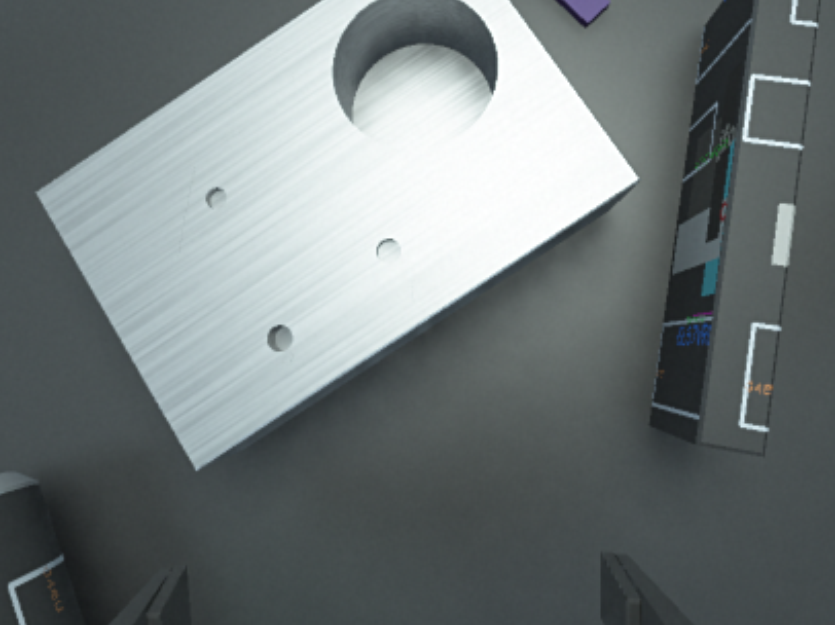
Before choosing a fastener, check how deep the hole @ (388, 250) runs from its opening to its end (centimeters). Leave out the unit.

0.4

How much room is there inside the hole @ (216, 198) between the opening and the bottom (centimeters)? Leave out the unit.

0.3

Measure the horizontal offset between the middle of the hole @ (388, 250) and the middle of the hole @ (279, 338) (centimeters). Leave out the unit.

3.1

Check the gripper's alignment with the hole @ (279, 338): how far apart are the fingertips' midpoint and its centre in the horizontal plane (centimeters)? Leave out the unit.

5.5

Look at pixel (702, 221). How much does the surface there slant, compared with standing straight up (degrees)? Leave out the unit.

0

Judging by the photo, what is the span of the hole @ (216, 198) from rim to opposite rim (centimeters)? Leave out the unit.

0.5

